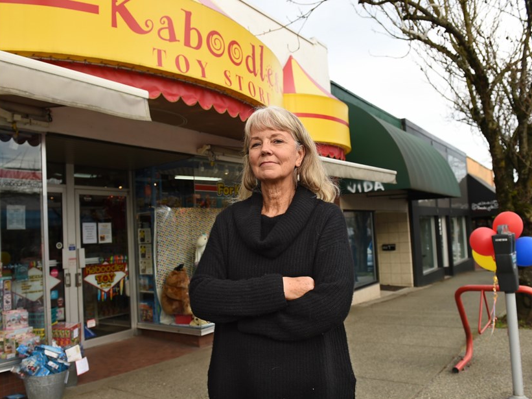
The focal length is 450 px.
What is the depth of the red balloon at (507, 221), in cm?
433.6
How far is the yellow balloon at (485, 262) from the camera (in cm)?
464.8
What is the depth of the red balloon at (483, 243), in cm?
430.5
